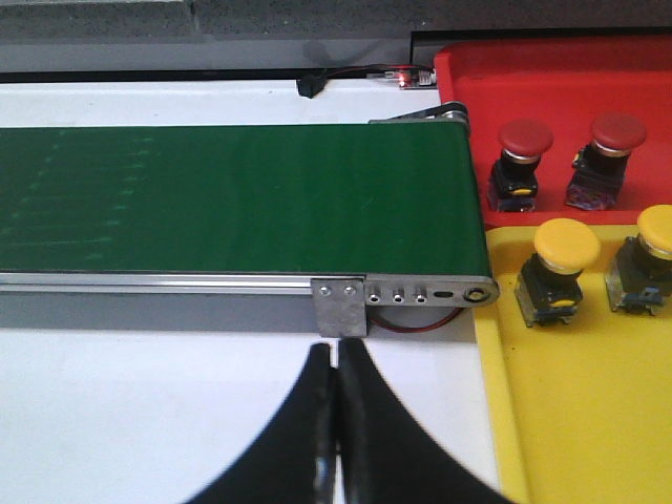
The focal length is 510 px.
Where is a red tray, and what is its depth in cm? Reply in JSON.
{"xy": [553, 81], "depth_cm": 54.0}
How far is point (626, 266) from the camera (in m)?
0.345
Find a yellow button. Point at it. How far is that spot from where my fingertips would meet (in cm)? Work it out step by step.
Where the fingertips would meet: pixel (342, 380), depth ≈ 11.7 cm
Yellow button: pixel (568, 246), depth ≈ 30.5 cm
Forward = object depth - fingertip depth = 30.5 - 11.7 = 18.8 cm
Right of the fingertips ≈ 13.5 cm
Down from the fingertips ≈ -2.9 cm
Total distance = sqrt(forward^2 + right^2 + down^2) = sqrt(18.8^2 + 13.5^2 + (-2.9)^2) = 23.3 cm
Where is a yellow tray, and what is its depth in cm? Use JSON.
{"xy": [580, 391], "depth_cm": 32.5}
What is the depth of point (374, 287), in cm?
31.5
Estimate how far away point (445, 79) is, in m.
0.511
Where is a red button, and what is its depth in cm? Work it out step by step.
Pixel: (523, 137)
Edge pixels: (499, 138), (552, 138)
Span in the image = 552 - 499 = 53 px
Actual span ≈ 3.7 cm
Depth = focal length * actual span / span in the image = 510 * 3.7 / 53 = 35.6 cm
